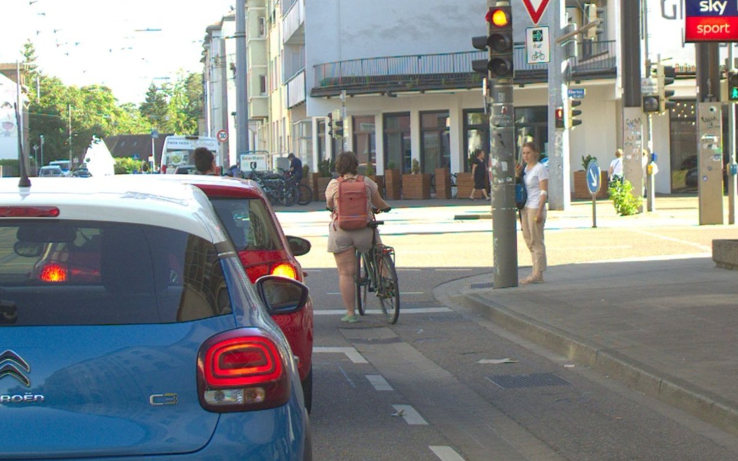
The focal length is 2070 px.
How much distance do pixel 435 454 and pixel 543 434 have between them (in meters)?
1.08

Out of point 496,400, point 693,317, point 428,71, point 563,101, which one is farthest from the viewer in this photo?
point 428,71

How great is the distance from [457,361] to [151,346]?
10926 millimetres

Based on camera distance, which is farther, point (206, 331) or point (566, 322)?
point (566, 322)

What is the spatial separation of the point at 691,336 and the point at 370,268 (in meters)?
4.97

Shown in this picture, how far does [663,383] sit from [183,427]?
814cm

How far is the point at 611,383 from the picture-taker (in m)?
14.5

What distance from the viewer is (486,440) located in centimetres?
1184

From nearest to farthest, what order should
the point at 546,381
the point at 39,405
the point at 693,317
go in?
the point at 39,405 → the point at 546,381 → the point at 693,317

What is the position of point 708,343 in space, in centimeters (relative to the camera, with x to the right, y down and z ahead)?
(253, 83, 1554)

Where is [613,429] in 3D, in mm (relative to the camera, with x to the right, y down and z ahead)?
(1398, 1132, 11928)

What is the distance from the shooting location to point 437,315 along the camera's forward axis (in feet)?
68.6

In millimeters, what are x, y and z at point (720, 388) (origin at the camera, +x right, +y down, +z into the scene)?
(2143, 956, 12742)

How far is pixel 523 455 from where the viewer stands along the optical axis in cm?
1129

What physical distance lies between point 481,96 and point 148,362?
65121 mm

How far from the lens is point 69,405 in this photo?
18.2ft

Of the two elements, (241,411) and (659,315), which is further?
(659,315)

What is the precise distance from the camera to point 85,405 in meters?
5.57

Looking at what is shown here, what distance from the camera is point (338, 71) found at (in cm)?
7404

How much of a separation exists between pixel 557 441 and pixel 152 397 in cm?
628

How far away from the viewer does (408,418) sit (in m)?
12.6

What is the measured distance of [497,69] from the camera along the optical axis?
74.3 metres

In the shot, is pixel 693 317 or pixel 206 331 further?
pixel 693 317
